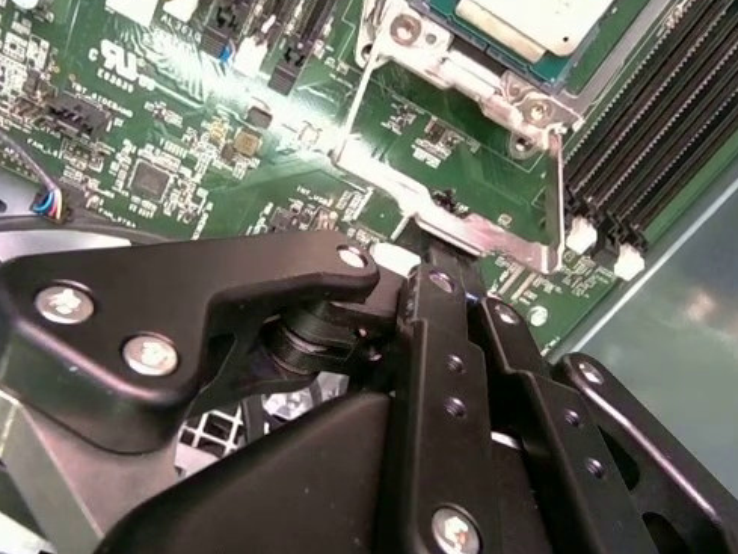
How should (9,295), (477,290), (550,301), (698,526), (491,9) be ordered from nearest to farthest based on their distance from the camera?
(9,295) → (698,526) → (477,290) → (491,9) → (550,301)

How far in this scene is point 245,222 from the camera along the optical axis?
0.21 metres

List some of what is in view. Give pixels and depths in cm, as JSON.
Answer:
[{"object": "cpu cover", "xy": [494, 234], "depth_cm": 16.2}]

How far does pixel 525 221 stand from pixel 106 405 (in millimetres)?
166

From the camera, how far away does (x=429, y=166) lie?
7.74 inches

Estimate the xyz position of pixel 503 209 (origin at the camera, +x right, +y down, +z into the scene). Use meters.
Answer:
(0.046, -0.023, 0.204)

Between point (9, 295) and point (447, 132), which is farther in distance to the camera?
point (447, 132)

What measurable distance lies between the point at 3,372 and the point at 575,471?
2.87 inches

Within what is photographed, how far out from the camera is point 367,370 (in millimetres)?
117

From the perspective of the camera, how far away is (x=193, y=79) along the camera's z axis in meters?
0.18

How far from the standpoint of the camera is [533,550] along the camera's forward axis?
0.07 metres

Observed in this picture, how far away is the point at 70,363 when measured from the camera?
6.6cm

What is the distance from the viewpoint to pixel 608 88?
0.18 m

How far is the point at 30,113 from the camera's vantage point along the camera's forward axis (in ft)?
0.63

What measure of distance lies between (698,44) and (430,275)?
0.12 m

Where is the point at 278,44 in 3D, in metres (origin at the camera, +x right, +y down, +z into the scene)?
(-0.025, -0.065, 0.168)

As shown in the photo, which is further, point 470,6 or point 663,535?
point 470,6
